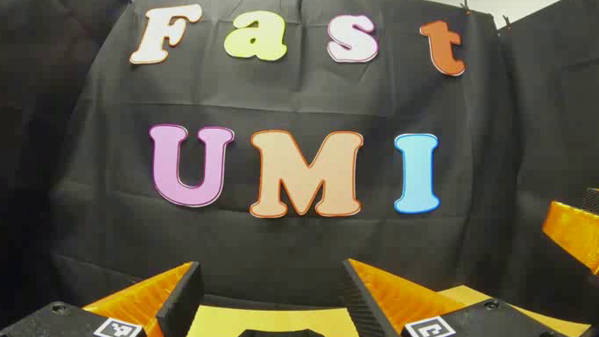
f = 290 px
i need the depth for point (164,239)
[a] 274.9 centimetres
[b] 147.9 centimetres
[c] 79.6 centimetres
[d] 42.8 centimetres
[c]

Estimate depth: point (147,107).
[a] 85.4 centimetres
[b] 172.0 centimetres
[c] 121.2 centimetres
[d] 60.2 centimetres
[a]

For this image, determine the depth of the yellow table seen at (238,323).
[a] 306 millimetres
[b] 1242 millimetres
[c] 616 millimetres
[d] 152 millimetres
[c]

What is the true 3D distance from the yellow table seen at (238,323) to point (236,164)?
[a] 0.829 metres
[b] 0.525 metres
[b]

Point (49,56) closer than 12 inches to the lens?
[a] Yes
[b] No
[b]

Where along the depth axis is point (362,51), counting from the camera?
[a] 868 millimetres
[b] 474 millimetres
[a]

